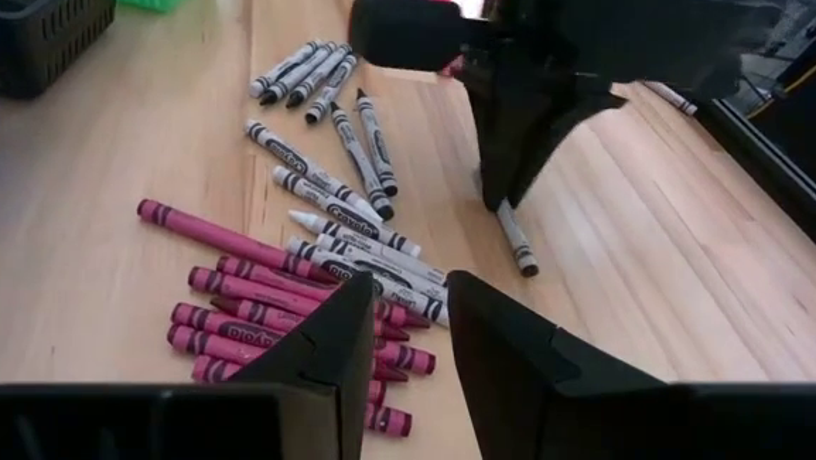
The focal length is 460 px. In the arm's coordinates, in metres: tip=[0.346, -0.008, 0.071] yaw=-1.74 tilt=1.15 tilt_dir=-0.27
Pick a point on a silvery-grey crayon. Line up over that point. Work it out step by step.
Silvery-grey crayon: pixel (361, 162)
Spot straight below the gripper: (346, 413)
Offset right in the image ≈ 0.000 m
Offset up in the image ≈ 0.129 m
Image right, in the arm's axes = (cos(yaw), sin(yaw)) = (cos(-1.74), sin(-1.74)) = (-0.168, -0.986)
Image up, in the arm's axes = (-sin(yaw), cos(yaw)) = (0.986, -0.168)
Move = offset right × image right + offset up × image up = 0.000 × (-0.168, -0.986) + 0.129 × (0.986, -0.168) = (0.127, -0.022) m
New position = tip + move = (0.346, -0.008) + (0.127, -0.022) = (0.473, -0.030) m
Distance to move = √(0.127² + (-0.022)²) = 0.129 m
Lined up to begin with (within 0.02 m)? 0.129 ≥ 0.02, so no
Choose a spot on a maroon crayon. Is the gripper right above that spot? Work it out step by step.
Maroon crayon: pixel (156, 213)
Spot straight below the gripper: (346, 413)
Offset right in the image ≈ -0.088 m
Offset up in the image ≈ 0.071 m
Image right, in the arm's axes = (cos(yaw), sin(yaw)) = (cos(-1.74), sin(-1.74)) = (-0.168, -0.986)
Image up, in the arm's axes = (-sin(yaw), cos(yaw)) = (0.986, -0.168)
Move = offset right × image right + offset up × image up = -0.088 × (-0.168, -0.986) + 0.071 × (0.986, -0.168) = (0.085, 0.075) m
New position = tip + move = (0.346, -0.008) + (0.085, 0.075) = (0.431, 0.067) m
Distance to move = √(0.085² + 0.075²) = 0.113 m
Lined up (within 0.02 m)? 0.113 ≥ 0.02, so no
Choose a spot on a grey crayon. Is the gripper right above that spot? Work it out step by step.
Grey crayon: pixel (341, 72)
Spot straight below the gripper: (346, 413)
Offset right in the image ≈ -0.017 m
Offset up in the image ≈ 0.210 m
Image right, in the arm's axes = (cos(yaw), sin(yaw)) = (cos(-1.74), sin(-1.74)) = (-0.168, -0.986)
Image up, in the arm's axes = (-sin(yaw), cos(yaw)) = (0.986, -0.168)
Move = offset right × image right + offset up × image up = -0.017 × (-0.168, -0.986) + 0.210 × (0.986, -0.168) = (0.210, -0.019) m
New position = tip + move = (0.346, -0.008) + (0.210, -0.019) = (0.556, -0.027) m
Distance to move = √(0.210² + (-0.019)²) = 0.211 m
Lined up (within 0.02 m)? 0.211 ≥ 0.02, so no
